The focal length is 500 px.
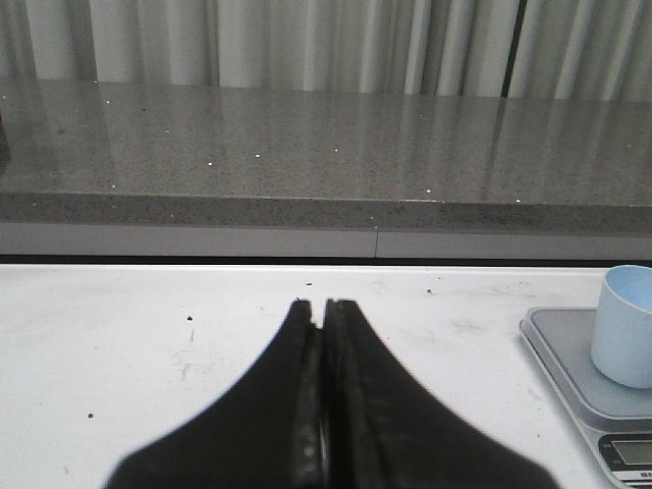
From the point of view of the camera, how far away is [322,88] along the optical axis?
1.17 meters

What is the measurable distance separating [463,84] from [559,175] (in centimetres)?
55.4

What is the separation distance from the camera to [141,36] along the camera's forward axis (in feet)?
3.73

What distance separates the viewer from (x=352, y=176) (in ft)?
2.25

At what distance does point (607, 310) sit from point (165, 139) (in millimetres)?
654

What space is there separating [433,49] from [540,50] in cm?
24.3

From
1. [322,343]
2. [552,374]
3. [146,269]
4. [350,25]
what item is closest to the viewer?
[322,343]

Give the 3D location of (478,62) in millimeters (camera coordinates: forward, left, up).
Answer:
(1158, -349, 367)

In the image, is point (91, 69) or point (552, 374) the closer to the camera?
point (552, 374)

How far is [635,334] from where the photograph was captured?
0.40 m

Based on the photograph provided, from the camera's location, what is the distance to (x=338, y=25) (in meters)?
1.12

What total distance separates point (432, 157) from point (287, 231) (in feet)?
0.90

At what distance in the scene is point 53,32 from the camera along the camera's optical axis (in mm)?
1099

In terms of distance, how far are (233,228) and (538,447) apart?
1.318 feet

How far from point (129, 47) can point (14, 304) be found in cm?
75.4

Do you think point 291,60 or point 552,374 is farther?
point 291,60

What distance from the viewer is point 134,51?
1.14m

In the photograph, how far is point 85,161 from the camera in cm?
69.2

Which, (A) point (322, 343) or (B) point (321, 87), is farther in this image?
(B) point (321, 87)

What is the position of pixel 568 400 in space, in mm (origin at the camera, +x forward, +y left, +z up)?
(426, -205, -151)

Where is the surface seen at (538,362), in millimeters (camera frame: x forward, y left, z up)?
(478, -201, -133)

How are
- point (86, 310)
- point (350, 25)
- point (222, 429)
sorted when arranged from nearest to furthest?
point (222, 429) < point (86, 310) < point (350, 25)

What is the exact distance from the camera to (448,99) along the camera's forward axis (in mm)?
1137
